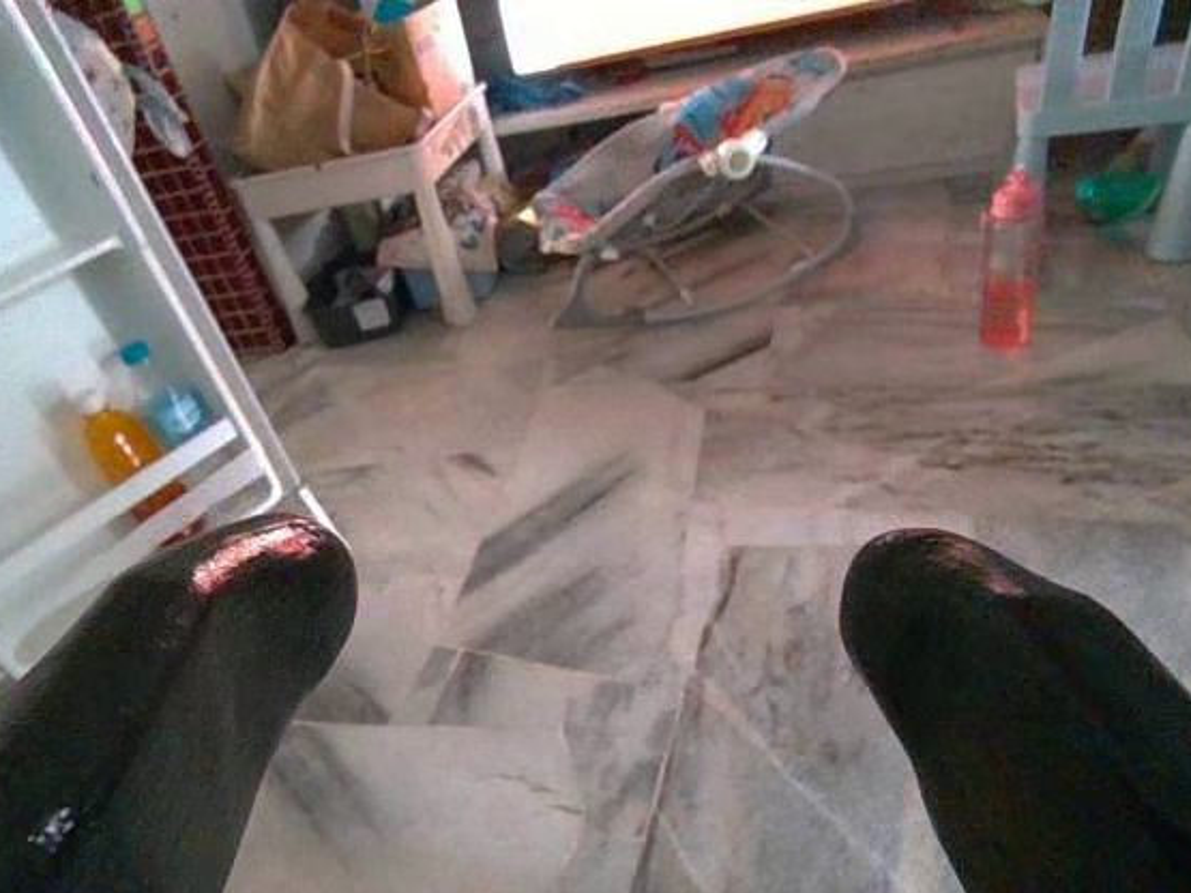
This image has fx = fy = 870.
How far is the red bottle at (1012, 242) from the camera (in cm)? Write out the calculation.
Physical span ≈ 28.0 cm
Edges: (1009, 351), (1014, 170)
Span in pixels = √((1014 - 1009)² + (351 - 170)²) = 181 px
Depth = focal length × physical span / span in pixels = 870 × 28.0 / 181 = 134.6 cm
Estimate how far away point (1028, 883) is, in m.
0.073
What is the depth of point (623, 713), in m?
1.029
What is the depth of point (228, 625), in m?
0.076
